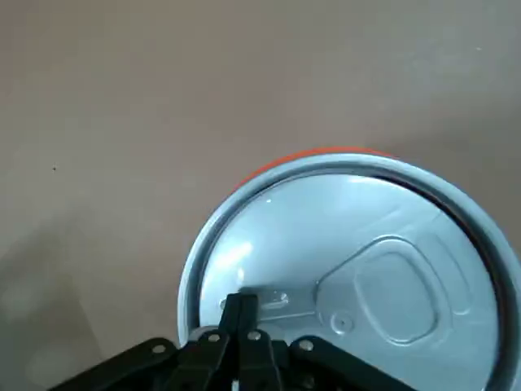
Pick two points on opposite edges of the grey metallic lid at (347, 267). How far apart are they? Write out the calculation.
Physical span ≈ 13.5 cm
Edges: (219, 230), (497, 312)
Span in pixels = sqrt((497 - 219)^2 + (312 - 230)^2) = 290 px
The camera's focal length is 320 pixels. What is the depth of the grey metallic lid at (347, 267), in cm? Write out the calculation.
Depth = focal length * physical span / span in pixels = 320 * 13.5 / 290 = 14.9 cm
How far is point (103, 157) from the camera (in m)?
0.393
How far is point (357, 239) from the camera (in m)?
0.151
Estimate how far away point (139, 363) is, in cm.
9.5
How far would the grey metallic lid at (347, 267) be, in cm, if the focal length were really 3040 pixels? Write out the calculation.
Depth = focal length * physical span / span in pixels = 3040 * 13.5 / 290 = 141.5 cm
